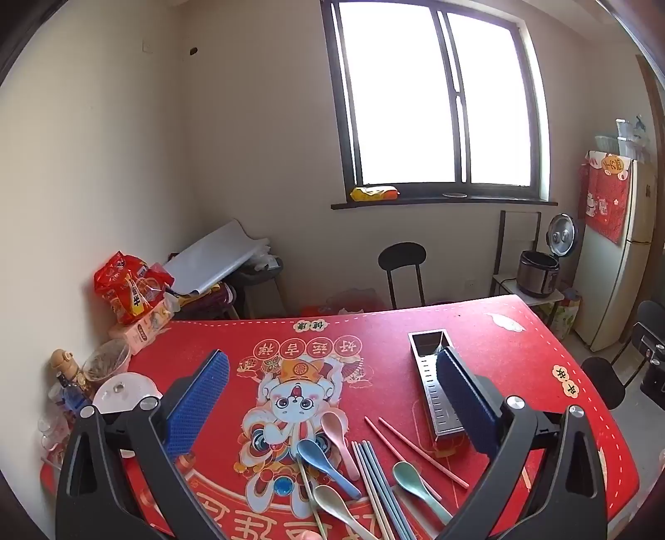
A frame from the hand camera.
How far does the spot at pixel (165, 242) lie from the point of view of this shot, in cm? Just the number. 102.1
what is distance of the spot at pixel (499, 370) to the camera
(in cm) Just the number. 46.8
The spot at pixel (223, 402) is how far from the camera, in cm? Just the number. 49.2
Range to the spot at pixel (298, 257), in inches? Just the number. 56.7
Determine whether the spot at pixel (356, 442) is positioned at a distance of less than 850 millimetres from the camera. Yes.
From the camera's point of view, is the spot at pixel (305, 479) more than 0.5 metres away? No.
